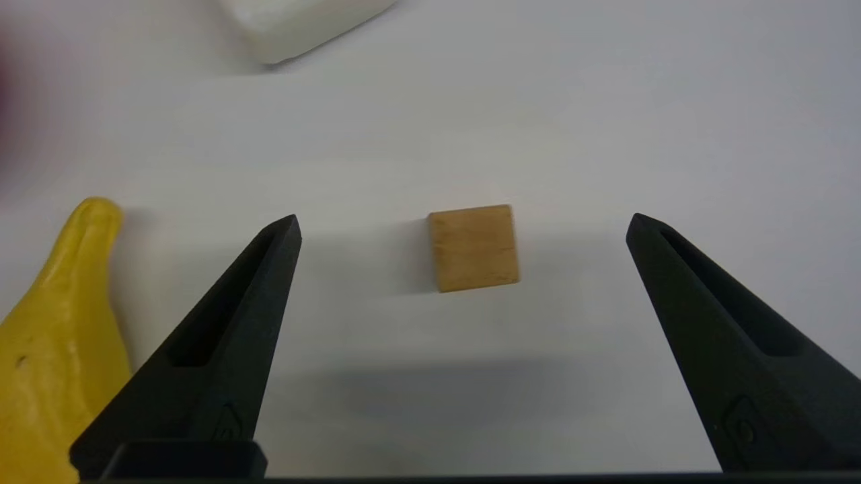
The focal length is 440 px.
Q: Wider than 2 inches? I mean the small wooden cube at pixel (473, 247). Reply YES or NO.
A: NO
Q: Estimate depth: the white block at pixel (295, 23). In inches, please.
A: 6 inches
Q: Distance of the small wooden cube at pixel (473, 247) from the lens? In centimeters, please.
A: 15 centimeters
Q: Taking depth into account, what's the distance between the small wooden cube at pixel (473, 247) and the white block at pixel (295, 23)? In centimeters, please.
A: 10 centimeters
